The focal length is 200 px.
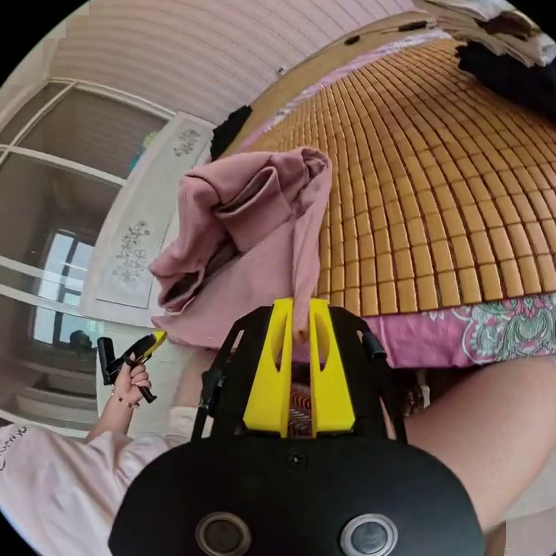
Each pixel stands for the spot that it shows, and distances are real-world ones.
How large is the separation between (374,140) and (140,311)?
1478 mm

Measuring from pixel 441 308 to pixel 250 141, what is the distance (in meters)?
1.201

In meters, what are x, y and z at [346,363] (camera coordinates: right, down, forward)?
(0.026, 0.033, 0.072)

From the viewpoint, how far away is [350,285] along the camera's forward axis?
0.964 feet

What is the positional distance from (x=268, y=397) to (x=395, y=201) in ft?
1.074

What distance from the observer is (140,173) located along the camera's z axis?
131.6cm

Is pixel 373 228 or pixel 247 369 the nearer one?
pixel 247 369

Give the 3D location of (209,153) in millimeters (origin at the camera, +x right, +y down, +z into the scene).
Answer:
(-660, -1178, 1698)

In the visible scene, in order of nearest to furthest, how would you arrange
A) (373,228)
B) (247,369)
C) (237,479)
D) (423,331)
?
(237,479) → (247,369) → (423,331) → (373,228)

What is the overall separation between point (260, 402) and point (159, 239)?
1572mm

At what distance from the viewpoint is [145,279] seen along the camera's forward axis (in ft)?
4.065

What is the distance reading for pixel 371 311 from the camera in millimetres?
256

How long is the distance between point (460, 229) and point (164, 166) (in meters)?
1.920

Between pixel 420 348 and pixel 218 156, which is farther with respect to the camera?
pixel 218 156

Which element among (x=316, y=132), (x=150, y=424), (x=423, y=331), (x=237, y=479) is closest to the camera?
(x=237, y=479)

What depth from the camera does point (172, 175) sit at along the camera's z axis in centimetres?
146.8

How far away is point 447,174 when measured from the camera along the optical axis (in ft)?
0.718

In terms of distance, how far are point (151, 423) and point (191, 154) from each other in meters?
2.246

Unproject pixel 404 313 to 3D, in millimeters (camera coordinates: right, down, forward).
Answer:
(161, 43, 225)

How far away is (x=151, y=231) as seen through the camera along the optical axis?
1315 mm

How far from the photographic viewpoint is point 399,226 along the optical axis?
26.0cm

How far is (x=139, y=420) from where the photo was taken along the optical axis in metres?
1.111

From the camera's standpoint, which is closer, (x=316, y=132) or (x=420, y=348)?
(x=420, y=348)
